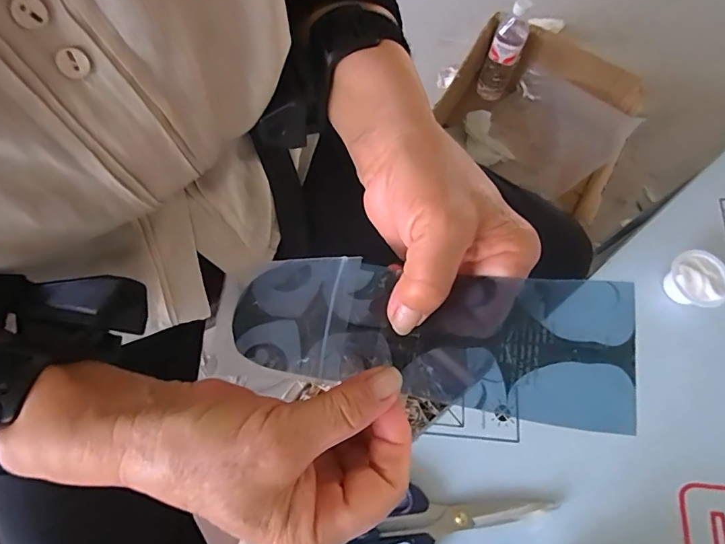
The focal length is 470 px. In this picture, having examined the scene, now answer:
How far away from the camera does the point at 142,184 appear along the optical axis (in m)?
0.24

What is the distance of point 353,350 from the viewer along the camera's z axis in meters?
0.22

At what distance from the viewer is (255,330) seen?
253mm

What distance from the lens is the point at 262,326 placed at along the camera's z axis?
252 mm

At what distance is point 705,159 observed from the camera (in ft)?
3.38

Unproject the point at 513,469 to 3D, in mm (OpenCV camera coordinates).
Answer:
(130, 170, 406)

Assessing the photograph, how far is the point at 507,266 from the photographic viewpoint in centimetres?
21.4

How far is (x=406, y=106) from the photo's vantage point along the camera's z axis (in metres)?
0.24

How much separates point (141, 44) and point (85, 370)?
14.9 cm

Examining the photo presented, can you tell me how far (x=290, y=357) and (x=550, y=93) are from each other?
0.98 meters

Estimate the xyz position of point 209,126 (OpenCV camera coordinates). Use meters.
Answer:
(-0.078, -0.074, 0.236)

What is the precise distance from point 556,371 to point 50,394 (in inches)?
8.36

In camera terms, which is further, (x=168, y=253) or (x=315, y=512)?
(x=168, y=253)

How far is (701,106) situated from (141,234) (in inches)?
51.53

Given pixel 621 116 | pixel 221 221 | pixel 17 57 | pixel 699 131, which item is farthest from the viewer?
pixel 699 131

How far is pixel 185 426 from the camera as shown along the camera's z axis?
18.1 centimetres

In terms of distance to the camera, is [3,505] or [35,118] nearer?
[35,118]

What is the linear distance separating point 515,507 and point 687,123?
111.5 cm

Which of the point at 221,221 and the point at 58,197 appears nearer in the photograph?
the point at 58,197

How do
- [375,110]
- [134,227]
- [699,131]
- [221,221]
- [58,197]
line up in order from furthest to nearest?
[699,131], [221,221], [134,227], [375,110], [58,197]

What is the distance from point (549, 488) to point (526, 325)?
0.892 ft

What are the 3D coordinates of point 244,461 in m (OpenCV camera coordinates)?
(-0.045, 0.071, 0.177)

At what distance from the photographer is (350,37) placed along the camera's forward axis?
10.13 inches
